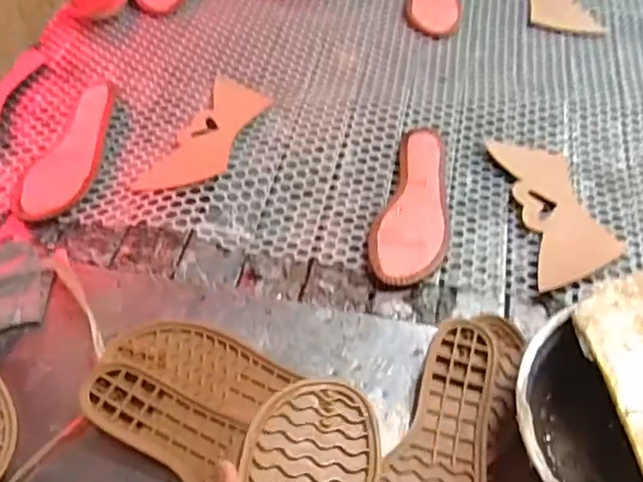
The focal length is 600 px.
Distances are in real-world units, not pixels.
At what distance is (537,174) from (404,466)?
0.400 m

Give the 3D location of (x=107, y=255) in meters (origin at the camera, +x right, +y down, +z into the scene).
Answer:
(-0.219, 0.017, 0.612)

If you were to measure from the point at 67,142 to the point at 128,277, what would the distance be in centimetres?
23.9

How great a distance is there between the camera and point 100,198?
0.653 meters

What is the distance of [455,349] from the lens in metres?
0.486

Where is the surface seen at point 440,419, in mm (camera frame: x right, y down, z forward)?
(92, 139, 450)

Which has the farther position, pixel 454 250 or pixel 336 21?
pixel 336 21

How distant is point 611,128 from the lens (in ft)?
2.464

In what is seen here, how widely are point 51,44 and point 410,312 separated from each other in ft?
2.000

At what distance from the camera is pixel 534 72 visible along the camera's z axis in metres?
0.815

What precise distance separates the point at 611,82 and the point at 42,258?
72.7cm

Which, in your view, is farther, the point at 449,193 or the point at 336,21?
the point at 336,21

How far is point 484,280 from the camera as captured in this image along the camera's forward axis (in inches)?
23.48

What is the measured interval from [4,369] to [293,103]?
1.452 ft

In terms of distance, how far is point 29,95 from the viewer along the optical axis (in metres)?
0.769

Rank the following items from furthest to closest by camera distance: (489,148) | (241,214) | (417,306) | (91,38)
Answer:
(91,38) → (489,148) → (241,214) → (417,306)

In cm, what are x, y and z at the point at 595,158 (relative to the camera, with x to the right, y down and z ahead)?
(32.1, -9.4, 71.7)

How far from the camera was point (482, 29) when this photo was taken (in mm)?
875

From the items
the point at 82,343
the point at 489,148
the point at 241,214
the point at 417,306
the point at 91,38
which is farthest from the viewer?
the point at 91,38

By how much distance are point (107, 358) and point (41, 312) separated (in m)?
0.092

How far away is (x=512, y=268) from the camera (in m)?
0.606

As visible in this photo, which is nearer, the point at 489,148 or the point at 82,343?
the point at 82,343

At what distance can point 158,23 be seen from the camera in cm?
87.0
